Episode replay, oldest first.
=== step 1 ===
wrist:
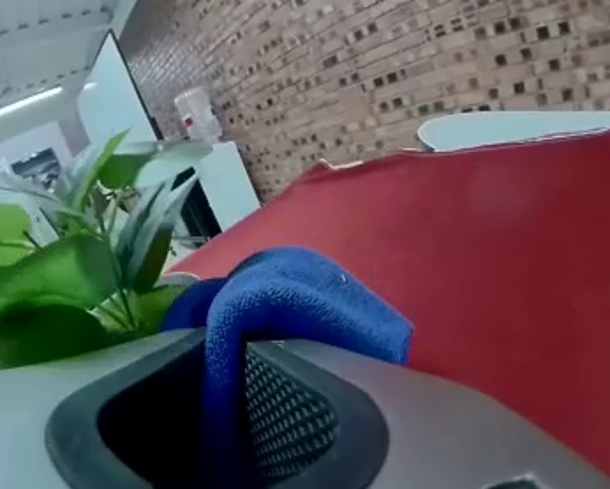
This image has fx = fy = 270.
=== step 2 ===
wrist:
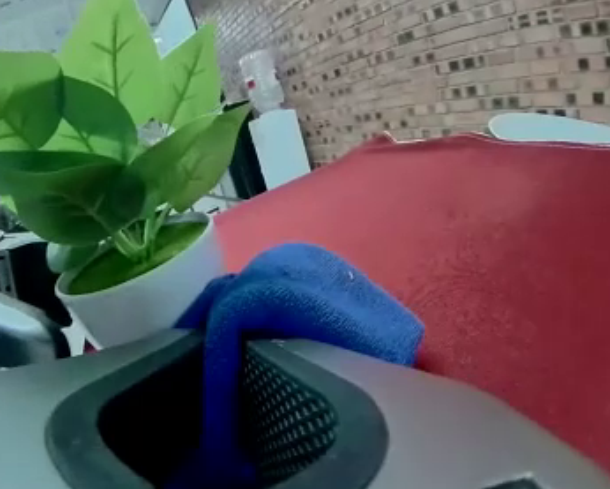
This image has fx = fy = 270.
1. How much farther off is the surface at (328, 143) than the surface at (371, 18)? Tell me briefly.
About 0.95 metres.
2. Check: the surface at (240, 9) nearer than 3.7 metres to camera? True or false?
True
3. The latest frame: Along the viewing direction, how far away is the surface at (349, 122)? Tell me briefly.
Approximately 2.11 metres.
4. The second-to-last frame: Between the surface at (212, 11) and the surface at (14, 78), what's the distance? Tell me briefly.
roughly 4.39 metres
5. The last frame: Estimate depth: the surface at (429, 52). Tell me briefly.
1.37 metres from the camera.
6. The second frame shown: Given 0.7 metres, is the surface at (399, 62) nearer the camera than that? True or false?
False
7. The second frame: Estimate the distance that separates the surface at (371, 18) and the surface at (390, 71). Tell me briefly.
I'd say 0.38 metres.
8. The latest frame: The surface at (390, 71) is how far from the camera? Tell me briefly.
Roughly 1.62 metres from the viewpoint.
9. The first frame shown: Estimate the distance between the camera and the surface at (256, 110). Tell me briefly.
The surface at (256, 110) sits about 2.13 metres away.
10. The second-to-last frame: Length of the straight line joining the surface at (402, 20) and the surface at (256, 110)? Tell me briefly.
It's about 1.37 metres.
